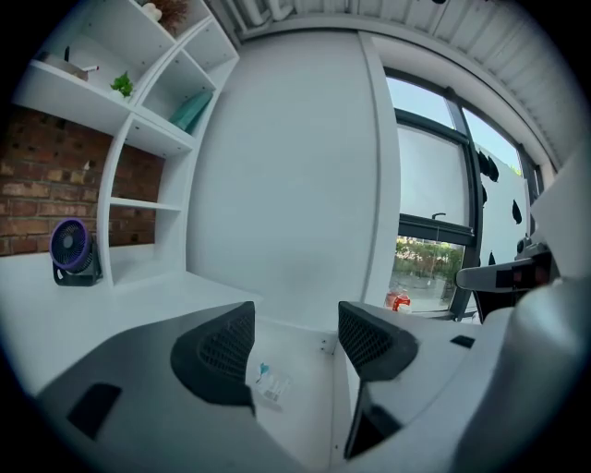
(1) How much distance separates the camera from point <428, 242>? Measure in millimeters. Answer in JSON.
Solution: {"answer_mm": 743}
(2) Taking point <287, 355> as the reference, how far behind it is point <355, 114> in depth? Measure in millimeters. Answer in JSON.
Solution: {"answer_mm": 195}
(3) If I'm looking through this camera, how far away is point <222, 248>? Measure in millimeters. Answer in JSON.
Solution: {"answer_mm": 611}
(4) I'm checking: point <228, 273> further than 300 millimeters from the camera? Answer in JSON.
Solution: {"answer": true}
(5) How much is the distance from point <287, 355> to point <428, 242>? Measure in millimeters. Answer in JSON.
Solution: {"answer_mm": 1046}
(6) Need depth of point <311, 135> from the camera. Measure in millimeters. Answer in JSON.
Solution: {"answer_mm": 544}
(7) Depth of point <300, 297> from the viewer? Measure in millimeters. Answer in JSON.
Solution: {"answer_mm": 563}
